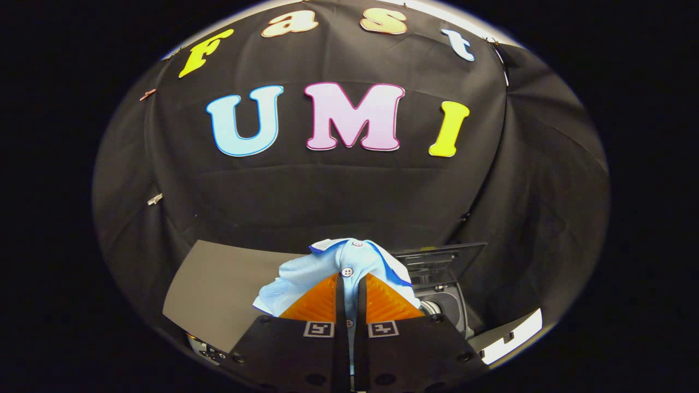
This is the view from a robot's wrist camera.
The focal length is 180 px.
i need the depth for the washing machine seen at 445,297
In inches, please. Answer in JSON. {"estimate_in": 17.8}
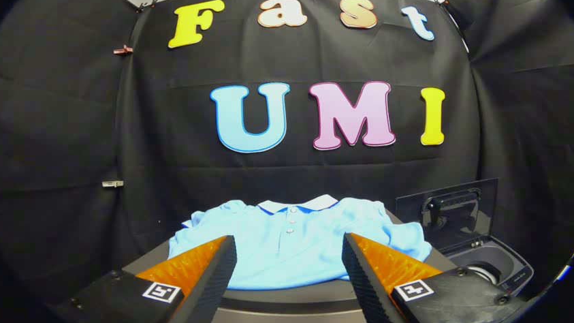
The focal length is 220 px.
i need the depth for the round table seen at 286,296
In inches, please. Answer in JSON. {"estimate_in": 7.2}
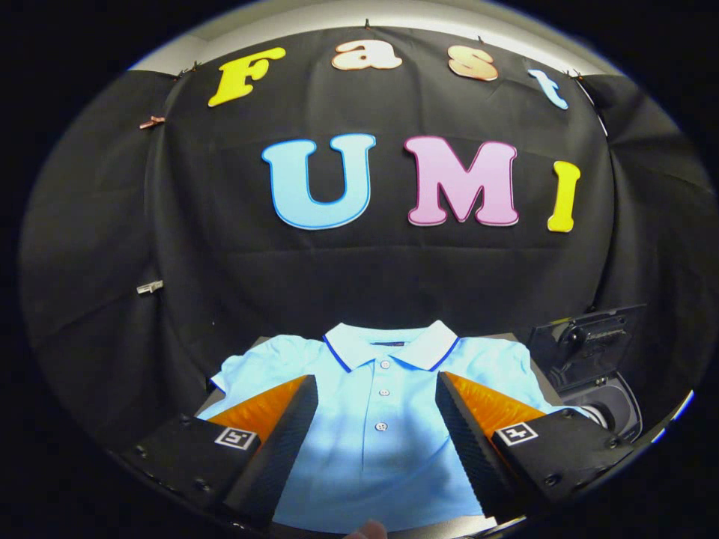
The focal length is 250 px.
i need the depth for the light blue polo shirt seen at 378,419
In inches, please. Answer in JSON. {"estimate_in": 6.5}
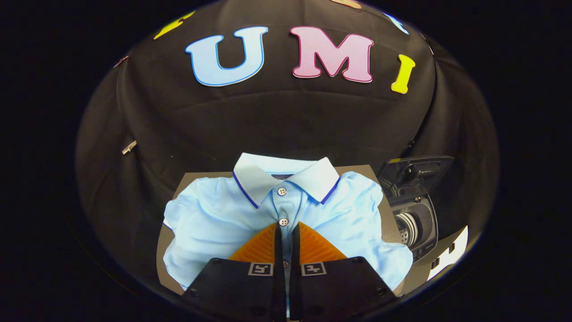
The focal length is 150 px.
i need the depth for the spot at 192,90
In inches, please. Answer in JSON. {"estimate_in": 17.1}
